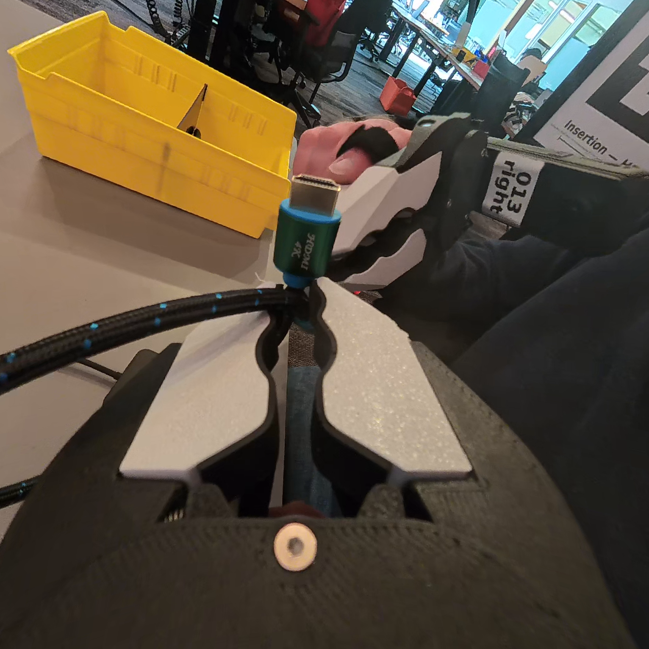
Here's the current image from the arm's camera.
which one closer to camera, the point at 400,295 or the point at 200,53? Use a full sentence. Of the point at 400,295 and the point at 200,53, nearest the camera position is the point at 400,295.
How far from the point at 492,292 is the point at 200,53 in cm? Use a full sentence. Taking depth into account, the point at 200,53 and the point at 492,292 are 175.8cm apart.
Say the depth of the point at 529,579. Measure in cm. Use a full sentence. The camera depth at the point at 529,579 is 5.3cm.
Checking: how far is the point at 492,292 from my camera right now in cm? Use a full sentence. Measured from the camera, the point at 492,292 is 42.8cm away.
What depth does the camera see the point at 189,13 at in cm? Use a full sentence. The point at 189,13 is at a depth of 261.8cm.
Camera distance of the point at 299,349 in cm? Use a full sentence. Along the camera's viewing axis, the point at 299,349 is 110.2cm out.
